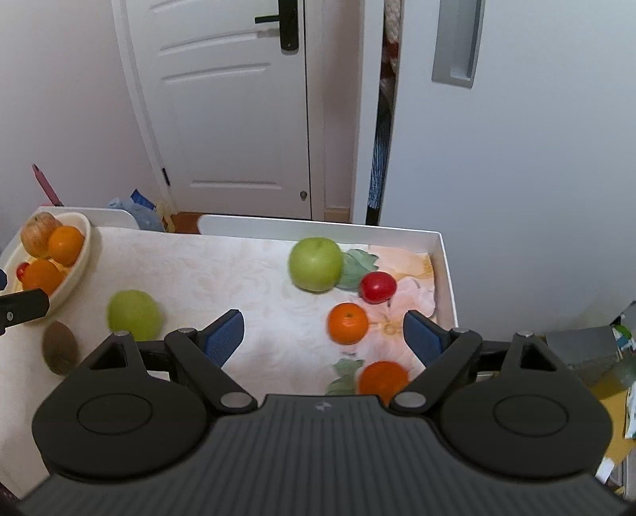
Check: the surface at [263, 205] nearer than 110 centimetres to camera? no
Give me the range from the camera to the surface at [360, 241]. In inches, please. It's roughly 12.3 inches from the lens.
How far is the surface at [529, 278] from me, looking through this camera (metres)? About 0.456 metres from the camera.
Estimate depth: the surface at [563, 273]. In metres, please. Its depth is about 0.438 metres.
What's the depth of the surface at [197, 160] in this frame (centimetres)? Maybe 128.6 centimetres.
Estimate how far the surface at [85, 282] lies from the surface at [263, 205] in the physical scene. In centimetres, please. That's roughly 118.9 centimetres.
